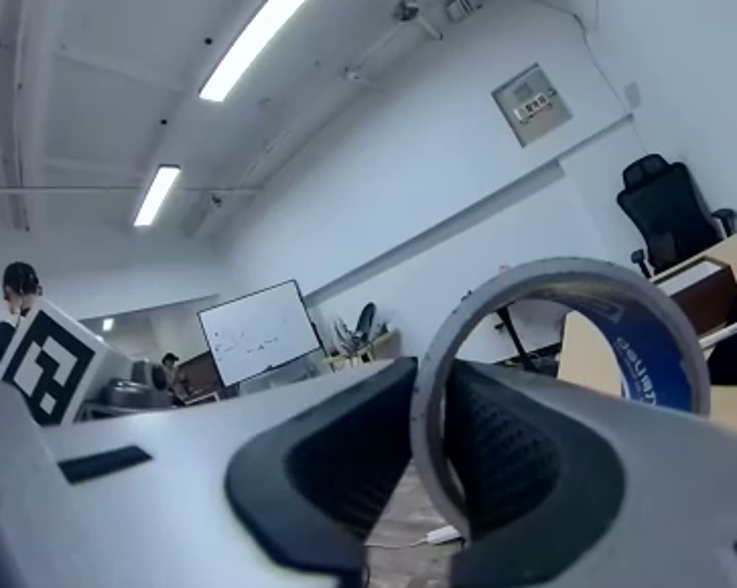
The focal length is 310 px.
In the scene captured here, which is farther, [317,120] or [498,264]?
[317,120]

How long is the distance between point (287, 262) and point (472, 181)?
260.3cm

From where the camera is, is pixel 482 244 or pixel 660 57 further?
pixel 482 244

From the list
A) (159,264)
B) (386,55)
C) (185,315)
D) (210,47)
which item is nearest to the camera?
(210,47)

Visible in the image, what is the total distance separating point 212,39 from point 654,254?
3.660 m

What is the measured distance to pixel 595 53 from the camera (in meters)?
1.325

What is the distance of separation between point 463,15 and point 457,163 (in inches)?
55.01

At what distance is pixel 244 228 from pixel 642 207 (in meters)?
4.743

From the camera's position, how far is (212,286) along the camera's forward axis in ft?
15.776

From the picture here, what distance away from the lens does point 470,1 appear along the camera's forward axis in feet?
5.472

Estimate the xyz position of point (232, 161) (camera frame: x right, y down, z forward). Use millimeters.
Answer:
(-1731, -1532, 3441)

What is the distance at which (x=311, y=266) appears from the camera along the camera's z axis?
12.173ft

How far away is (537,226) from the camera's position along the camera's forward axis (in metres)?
2.120

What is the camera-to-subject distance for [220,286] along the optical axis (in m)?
4.906

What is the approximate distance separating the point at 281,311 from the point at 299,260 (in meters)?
0.649

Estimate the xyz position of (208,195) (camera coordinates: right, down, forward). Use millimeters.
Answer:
(-2253, -1236, 3934)

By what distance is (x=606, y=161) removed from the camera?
1.604 meters

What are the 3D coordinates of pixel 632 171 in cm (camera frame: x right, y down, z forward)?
(168.6, -70.2, 138.2)

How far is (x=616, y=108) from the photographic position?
141.3cm

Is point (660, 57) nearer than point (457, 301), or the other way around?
point (660, 57)

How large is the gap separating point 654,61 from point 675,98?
23.5 centimetres

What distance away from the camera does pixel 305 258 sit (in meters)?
3.740

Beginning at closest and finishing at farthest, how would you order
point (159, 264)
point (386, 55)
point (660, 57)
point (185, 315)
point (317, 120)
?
1. point (660, 57)
2. point (386, 55)
3. point (317, 120)
4. point (159, 264)
5. point (185, 315)
